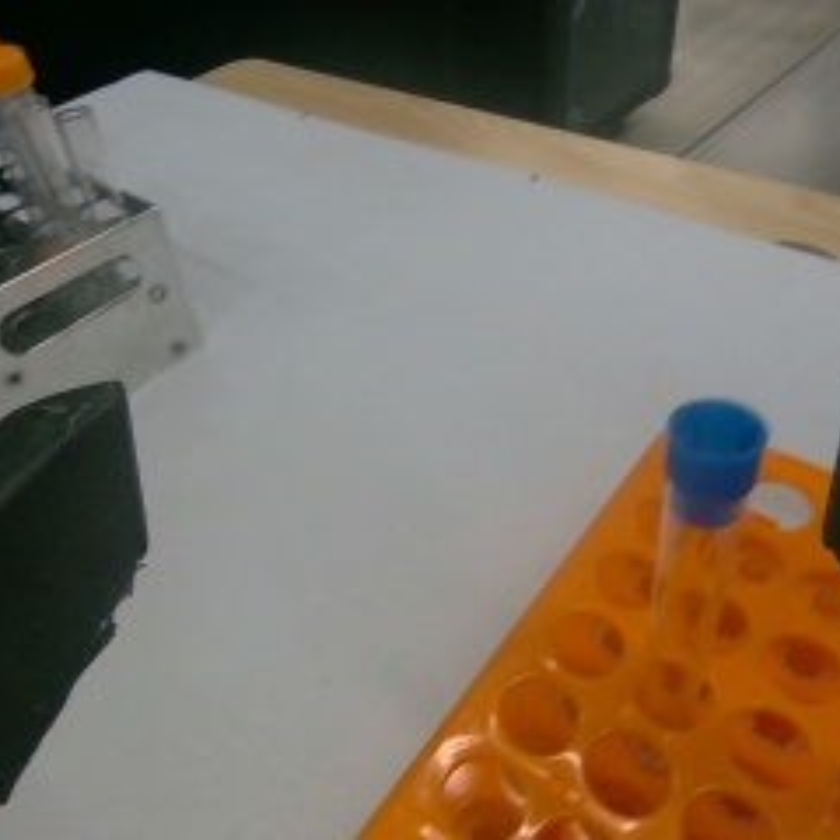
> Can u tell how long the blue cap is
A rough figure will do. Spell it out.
two centimetres
